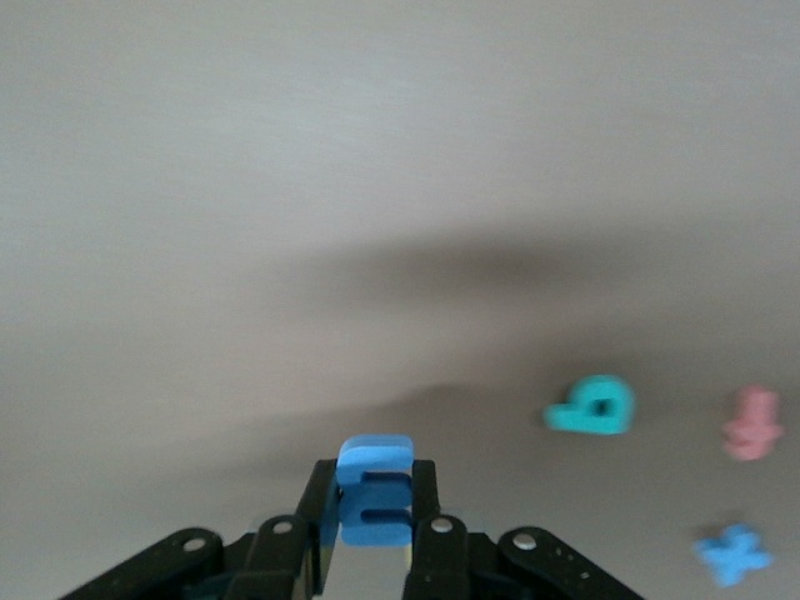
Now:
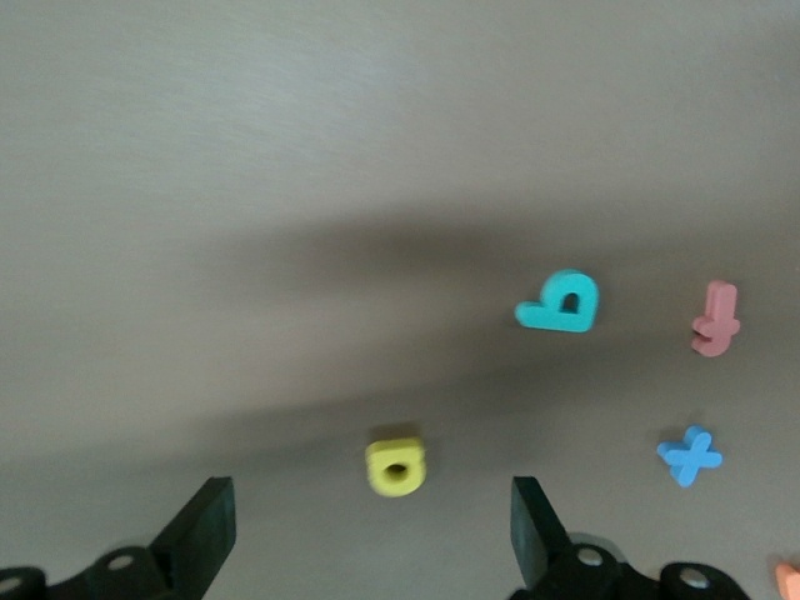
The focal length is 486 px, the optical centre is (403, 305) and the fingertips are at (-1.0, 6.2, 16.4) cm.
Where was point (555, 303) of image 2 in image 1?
[585, 406]
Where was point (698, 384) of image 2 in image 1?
[737, 485]
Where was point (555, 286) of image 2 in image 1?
[585, 391]
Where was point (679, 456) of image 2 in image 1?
[718, 557]
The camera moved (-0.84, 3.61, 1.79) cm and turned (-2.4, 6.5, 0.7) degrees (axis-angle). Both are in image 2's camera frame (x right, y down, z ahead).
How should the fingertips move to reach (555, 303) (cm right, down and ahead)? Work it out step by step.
Match in image 1: (585, 406)
Lens distortion: small
Without the rotation = (585, 406) rotated by (2.4, -6.5, -0.7) degrees = (524, 380)
Parallax in y = 380 - 303 = 77 px
Pixels from centre = 380 - 305 = 75 px
Depth = (focal length * move down - pixels from centre * move ahead) / parallax = (486 * 3.61 - 75 * 1.79) / 77 = (1754.46 - 134.25) / 77 = 1620.21 / 77 = 21.0 cm
Right of the camera = (x - centre x) * depth / focal length = (555 - 403) * 21.0 / 486 = 6.6 cm
Down from the camera = (y - centre y) * depth / focal length = (303 - 305) * 21.0 / 486 = -0.1 cm
From the fingertips = (right, down, depth) - fingertips = (6.6, -0.1, 21.0) - (-1.0, 6.2, 16.4) = (7.6, -6.3, 4.6) cm
If I closed now, would that point be between the fingertips? no
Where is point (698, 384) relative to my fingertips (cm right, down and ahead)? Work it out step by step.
Match in image 1: (737, 485)
Lens distortion: small
Without the rotation = (737, 485) rotated by (2.4, -6.5, -0.7) degrees = (659, 448)
Parallax in y = 448 - 384 = 64 px
Pixels from centre = 448 - 305 = 143 px
Depth = (focal length * move down - pixels from centre * move ahead) / parallax = (486 * 3.61 - 143 * 1.79) / 64 = (1754.46 - 255.97) / 64 = 1498.49 / 64 = 23.4 cm
Right of the camera: about 14.4 cm
Down from the camera: about 3.8 cm
From the fingertips = (right, down, depth) - fingertips = (14.4, 3.8, 23.4) - (-1.0, 6.2, 16.4) = (15.4, -2.4, 7.0) cm
If I closed now, would that point be between the fingertips? no
